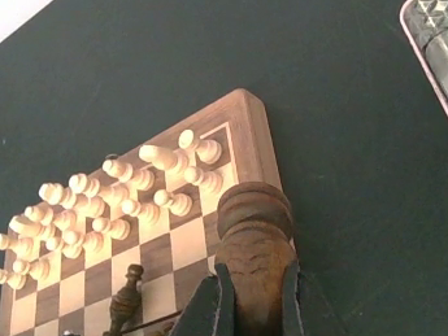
depth from camera for point 142,50
Use inches. Answer in a sentence.

Point 142,50 sits 20.1 inches from the camera.

Which is the more faraway one, the dark chessman at pixel 253,222 or point 0,90? Answer in a sentence.

Seen from the camera, of the dark chessman at pixel 253,222 and point 0,90 the further one is point 0,90.

Which of the two, point 185,270 or point 75,222, is further from the camera? Answer in a sentence.

Ranking point 185,270 and point 75,222 by depth, the farther comes out as point 75,222.

